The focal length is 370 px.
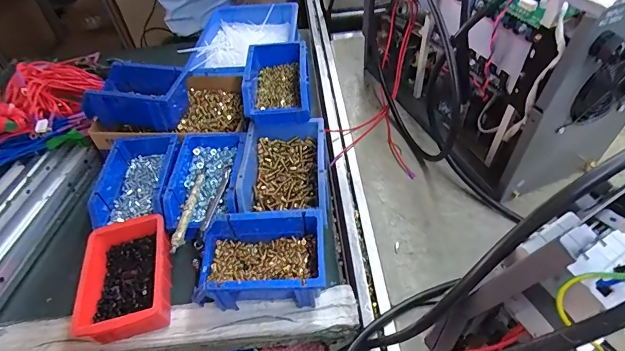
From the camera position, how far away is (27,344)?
0.449m

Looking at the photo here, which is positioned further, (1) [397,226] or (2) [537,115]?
(1) [397,226]

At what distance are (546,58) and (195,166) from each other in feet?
1.643

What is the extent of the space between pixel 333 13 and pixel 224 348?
92.8 centimetres

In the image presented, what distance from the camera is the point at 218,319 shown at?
1.499 ft

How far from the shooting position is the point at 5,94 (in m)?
0.708

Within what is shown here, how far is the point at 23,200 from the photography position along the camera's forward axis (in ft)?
1.885

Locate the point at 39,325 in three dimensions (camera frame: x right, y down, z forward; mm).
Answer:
(-344, 188, 467)

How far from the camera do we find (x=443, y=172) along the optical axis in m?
0.637

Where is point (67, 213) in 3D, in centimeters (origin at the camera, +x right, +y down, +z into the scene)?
(-38.5, 6.0, 58.4)

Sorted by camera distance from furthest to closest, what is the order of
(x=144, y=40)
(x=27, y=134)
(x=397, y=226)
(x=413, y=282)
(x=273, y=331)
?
(x=144, y=40) → (x=27, y=134) → (x=397, y=226) → (x=413, y=282) → (x=273, y=331)

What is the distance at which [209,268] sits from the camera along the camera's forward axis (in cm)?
47.1

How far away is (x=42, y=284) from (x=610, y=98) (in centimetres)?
78.4

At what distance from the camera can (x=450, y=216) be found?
1.875ft

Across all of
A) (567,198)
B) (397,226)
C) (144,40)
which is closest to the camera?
(567,198)

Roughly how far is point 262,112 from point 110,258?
29.8 centimetres

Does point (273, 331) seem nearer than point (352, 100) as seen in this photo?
Yes

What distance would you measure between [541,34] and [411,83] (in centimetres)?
33.6

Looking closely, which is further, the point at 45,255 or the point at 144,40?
the point at 144,40

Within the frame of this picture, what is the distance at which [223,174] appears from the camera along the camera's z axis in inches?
22.66

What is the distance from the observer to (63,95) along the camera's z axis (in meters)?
0.760

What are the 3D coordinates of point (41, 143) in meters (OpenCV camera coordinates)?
(-0.487, -0.057, 0.668)

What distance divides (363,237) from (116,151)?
0.413 m
